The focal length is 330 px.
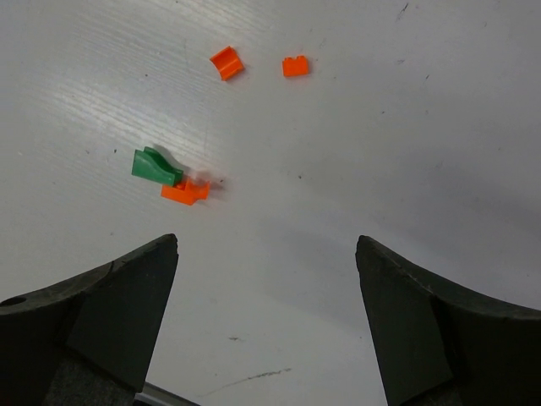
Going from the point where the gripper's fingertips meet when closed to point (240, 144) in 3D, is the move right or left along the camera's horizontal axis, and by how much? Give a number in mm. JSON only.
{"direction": "left", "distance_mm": 21}

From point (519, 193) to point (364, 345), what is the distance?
16.6 centimetres

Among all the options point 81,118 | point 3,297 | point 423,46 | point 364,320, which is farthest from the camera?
point 3,297

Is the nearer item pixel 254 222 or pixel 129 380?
pixel 129 380

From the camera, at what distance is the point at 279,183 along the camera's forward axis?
243mm

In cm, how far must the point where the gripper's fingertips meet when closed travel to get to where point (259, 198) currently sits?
10.2

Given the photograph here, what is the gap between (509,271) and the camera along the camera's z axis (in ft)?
0.805

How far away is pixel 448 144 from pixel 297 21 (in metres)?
0.128

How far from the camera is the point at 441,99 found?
0.215 meters

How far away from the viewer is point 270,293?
273 millimetres

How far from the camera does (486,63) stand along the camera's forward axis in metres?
0.206

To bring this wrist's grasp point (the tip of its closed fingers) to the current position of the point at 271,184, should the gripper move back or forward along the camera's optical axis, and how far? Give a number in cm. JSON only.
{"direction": "forward", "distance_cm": 9.5}

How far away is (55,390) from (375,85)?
21.8 centimetres

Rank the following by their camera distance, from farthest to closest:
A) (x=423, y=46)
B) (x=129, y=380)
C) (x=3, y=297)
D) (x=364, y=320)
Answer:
1. (x=3, y=297)
2. (x=364, y=320)
3. (x=423, y=46)
4. (x=129, y=380)

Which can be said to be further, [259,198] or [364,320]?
[364,320]

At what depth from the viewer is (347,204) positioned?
0.797 ft

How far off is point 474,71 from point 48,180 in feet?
1.048

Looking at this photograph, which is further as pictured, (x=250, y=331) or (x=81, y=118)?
(x=250, y=331)

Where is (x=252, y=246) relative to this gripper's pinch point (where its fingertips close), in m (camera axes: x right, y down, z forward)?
(-0.014, 0.017, 0.112)

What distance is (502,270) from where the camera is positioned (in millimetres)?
246

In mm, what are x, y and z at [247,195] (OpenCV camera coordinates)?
(-23, -4, 249)

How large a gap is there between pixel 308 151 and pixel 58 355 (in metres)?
0.190

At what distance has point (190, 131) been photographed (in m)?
0.239

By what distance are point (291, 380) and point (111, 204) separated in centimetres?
21.8

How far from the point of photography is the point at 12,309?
0.068m

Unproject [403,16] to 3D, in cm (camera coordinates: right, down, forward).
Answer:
(7.8, -11.4, 20.3)

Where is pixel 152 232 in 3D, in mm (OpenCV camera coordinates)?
(-101, 25, 267)
